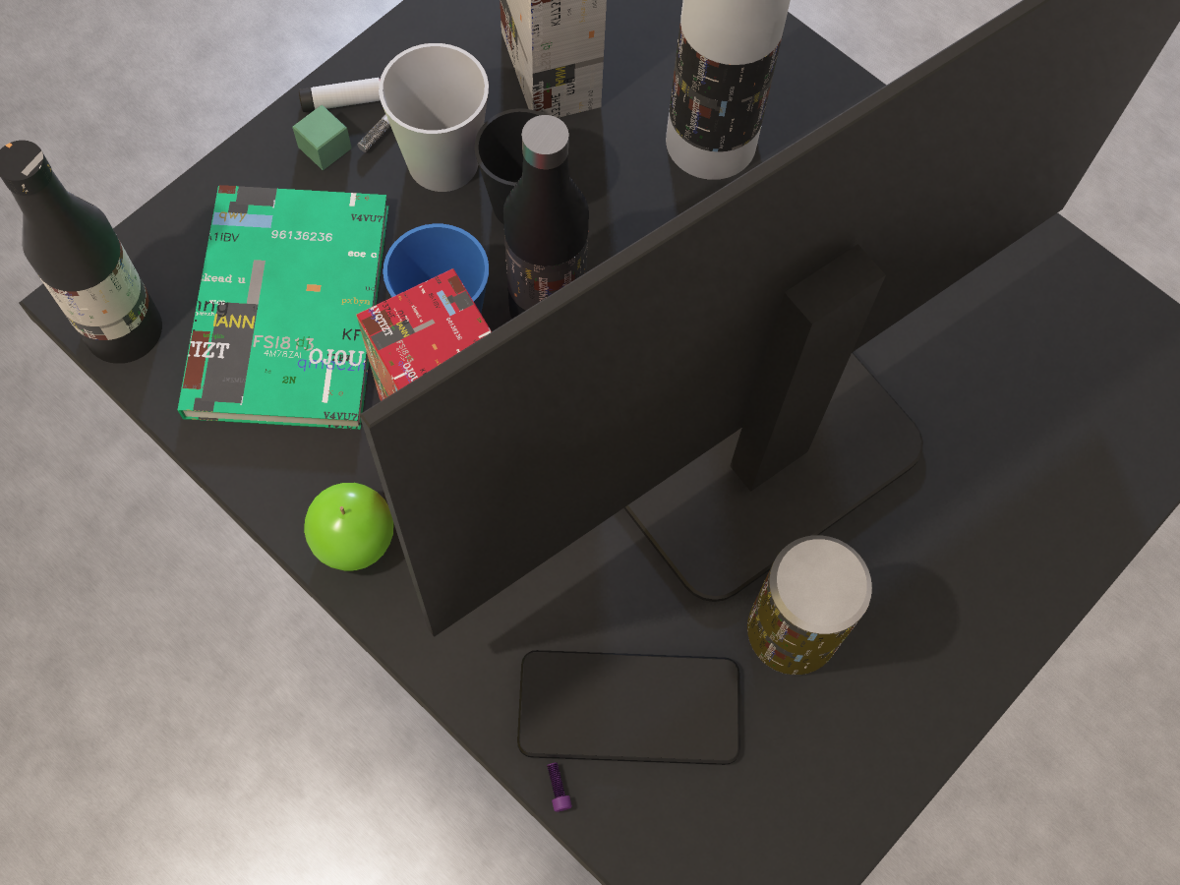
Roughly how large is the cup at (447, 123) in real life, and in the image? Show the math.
Real size ≈ 11.2 cm
Opposite edges: (416, 46), (470, 179)
Size in the image = √((470 - 416)² + (179 - 46)²) = 144 px
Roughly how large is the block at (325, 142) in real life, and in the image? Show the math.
Real size ≈ 4.1 cm
Opposite edges: (306, 116), (337, 157)
Size in the image = √((337 - 306)² + (157 - 116)²) = 51 px
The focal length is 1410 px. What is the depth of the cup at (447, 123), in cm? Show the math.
Distance from the camera = focal length · real size / size in the image = 1410 · 11.2 / 144 = 109.7 cm
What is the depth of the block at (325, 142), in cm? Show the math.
Distance from the camera = focal length · real size / size in the image = 1410 · 4.1 / 51 = 113.4 cm
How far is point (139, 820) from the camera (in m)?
1.810
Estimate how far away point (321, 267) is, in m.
1.099
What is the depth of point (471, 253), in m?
1.047
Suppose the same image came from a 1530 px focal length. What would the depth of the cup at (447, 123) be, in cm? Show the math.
Distance from the camera = focal length · real size / size in the image = 1530 · 11.2 / 144 = 119.0 cm
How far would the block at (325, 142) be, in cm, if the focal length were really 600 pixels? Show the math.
Distance from the camera = focal length · real size / size in the image = 600 · 4.1 / 51 = 48.2 cm
